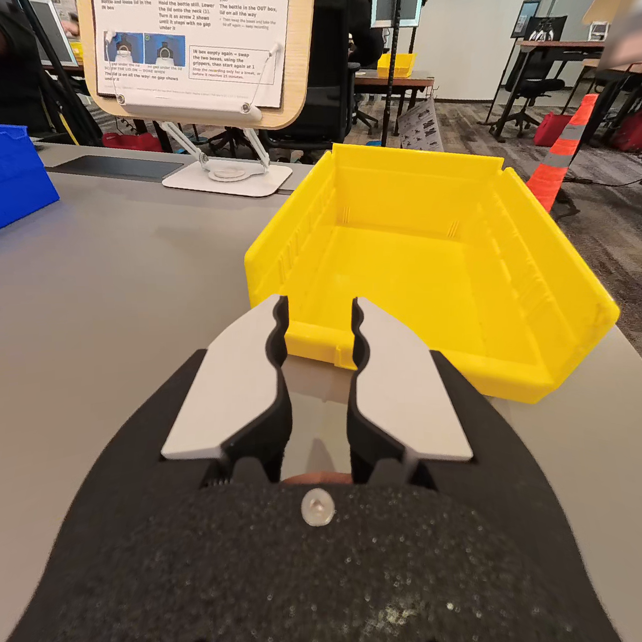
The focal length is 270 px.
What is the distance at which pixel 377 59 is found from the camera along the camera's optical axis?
1.696 meters

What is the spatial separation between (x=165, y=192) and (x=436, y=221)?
1.546ft

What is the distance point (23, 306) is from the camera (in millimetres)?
283

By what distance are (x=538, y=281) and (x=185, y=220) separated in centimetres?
45.3

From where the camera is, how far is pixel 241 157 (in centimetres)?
265.8

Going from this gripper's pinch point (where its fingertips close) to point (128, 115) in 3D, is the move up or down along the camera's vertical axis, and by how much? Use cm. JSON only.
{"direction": "up", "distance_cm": 30.8}

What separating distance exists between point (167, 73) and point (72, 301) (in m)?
0.354

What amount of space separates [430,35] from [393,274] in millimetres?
6271

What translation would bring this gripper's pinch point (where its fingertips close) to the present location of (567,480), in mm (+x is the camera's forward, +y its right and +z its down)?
(35, 163, 116)

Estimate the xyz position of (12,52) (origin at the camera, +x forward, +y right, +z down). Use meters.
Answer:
(0.937, -1.073, -0.935)

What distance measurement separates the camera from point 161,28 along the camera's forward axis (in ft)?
1.238

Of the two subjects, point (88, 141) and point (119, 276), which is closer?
point (119, 276)

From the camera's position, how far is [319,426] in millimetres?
201

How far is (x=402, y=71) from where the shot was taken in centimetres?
170.0

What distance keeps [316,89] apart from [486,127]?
367.8cm

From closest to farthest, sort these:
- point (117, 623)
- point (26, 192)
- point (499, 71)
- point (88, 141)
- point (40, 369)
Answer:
point (117, 623)
point (40, 369)
point (26, 192)
point (88, 141)
point (499, 71)

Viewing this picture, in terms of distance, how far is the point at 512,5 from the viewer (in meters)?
4.012

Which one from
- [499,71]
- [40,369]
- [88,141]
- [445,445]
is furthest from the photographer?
[499,71]

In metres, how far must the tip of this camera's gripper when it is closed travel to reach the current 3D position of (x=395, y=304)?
0.170

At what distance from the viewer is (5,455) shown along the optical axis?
0.183 meters

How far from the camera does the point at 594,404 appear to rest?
8.49 inches

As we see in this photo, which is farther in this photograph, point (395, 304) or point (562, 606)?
point (395, 304)

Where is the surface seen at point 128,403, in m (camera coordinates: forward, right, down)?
(0.211, -0.150, 0.065)

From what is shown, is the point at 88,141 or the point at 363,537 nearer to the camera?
the point at 363,537

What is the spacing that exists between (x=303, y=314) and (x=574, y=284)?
20.8 centimetres

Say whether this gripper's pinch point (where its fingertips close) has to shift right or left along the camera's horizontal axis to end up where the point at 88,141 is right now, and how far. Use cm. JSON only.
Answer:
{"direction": "left", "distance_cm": 101.8}

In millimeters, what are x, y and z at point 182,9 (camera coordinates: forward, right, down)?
(368, -189, -425)
